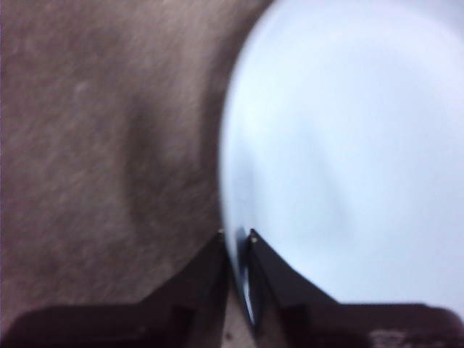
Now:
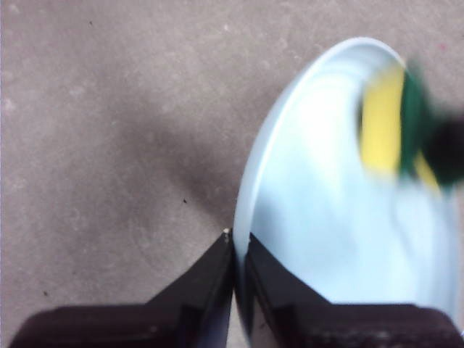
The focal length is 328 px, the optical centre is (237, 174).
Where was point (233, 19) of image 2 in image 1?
out of view
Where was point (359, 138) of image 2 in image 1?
out of view
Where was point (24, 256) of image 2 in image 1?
out of view
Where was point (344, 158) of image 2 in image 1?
out of view
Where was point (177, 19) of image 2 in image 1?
out of view
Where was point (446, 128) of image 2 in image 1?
out of view
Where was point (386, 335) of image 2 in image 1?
on the gripper
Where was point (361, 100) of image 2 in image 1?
out of view
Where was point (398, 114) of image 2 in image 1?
out of view
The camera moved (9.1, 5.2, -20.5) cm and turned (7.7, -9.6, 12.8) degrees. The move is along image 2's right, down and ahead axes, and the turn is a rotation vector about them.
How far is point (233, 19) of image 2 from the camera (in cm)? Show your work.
Match in image 1: out of view, so can't triangulate
Depth by eye ≈ 40.9 cm
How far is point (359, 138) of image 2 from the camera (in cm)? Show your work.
Match in image 1: out of view, so can't triangulate
Depth by eye ≈ 18.4 cm
